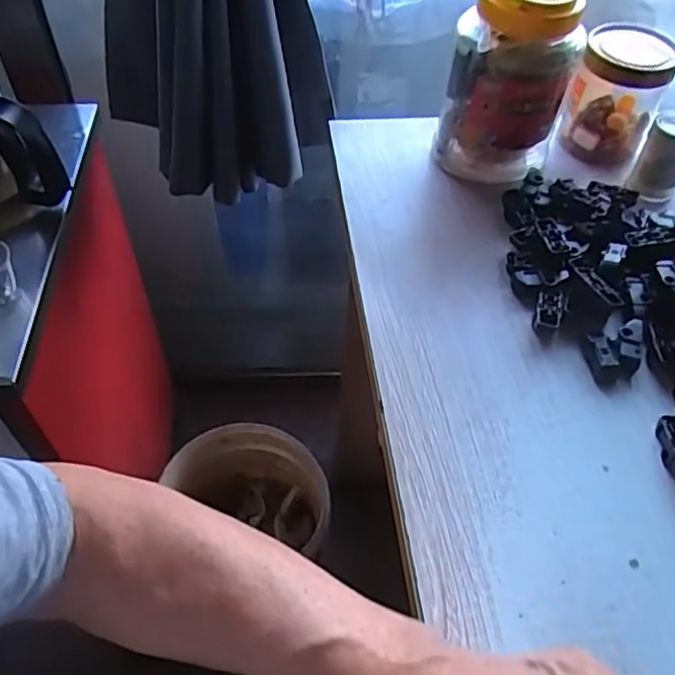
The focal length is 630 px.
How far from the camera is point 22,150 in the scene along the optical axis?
58.9cm

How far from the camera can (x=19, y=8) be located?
29.85 inches

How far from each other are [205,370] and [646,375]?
1.00 m

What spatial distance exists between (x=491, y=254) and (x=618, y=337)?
13.3 cm

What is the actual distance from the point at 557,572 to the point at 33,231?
1.915 feet

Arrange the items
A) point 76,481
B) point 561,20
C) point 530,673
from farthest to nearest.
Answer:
point 561,20
point 76,481
point 530,673

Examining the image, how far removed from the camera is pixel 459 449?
43.6cm

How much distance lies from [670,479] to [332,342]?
3.221 ft

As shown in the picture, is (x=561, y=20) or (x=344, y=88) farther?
(x=344, y=88)

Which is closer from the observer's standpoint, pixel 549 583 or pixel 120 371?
pixel 549 583

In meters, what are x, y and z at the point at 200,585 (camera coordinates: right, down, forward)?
(-0.071, 0.128, 0.325)

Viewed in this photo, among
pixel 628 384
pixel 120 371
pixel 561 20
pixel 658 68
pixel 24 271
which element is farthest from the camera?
pixel 120 371

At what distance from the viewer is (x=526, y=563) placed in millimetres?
388

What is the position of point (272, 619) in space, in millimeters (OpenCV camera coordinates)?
(-33, 142, 316)

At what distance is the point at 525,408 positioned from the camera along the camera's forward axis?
462 millimetres

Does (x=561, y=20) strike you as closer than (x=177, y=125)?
Yes

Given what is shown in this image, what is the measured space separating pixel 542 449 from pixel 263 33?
1.457 ft

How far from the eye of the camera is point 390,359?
0.48 meters

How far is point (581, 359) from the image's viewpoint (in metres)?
0.49

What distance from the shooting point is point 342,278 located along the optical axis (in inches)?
54.42

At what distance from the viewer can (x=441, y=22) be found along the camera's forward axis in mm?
1055

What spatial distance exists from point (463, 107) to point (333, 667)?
48.1 centimetres

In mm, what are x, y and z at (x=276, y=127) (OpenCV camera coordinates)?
(-65, -225, 680)
